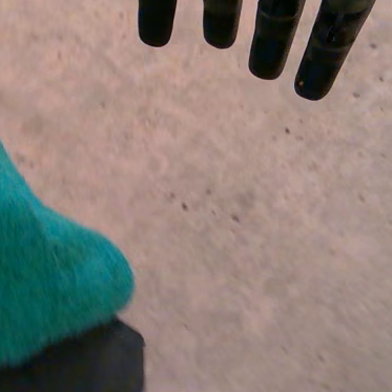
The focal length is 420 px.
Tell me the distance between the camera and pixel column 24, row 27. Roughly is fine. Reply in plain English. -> Roughly 593 millimetres.
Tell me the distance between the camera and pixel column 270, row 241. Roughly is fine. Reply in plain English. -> Roughly 603 millimetres.
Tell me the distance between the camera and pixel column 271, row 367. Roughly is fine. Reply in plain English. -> Roughly 601 millimetres.
